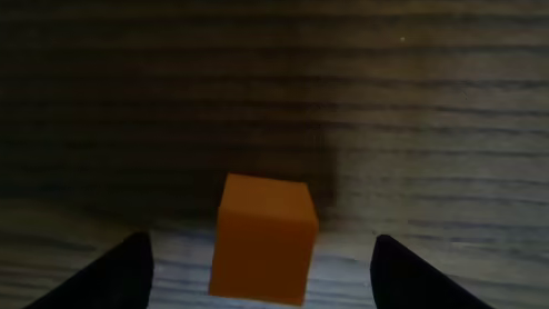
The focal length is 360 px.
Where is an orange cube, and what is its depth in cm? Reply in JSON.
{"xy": [267, 227], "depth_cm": 9.3}
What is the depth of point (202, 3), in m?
0.106
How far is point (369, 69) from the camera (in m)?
0.110
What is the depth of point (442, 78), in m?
0.111
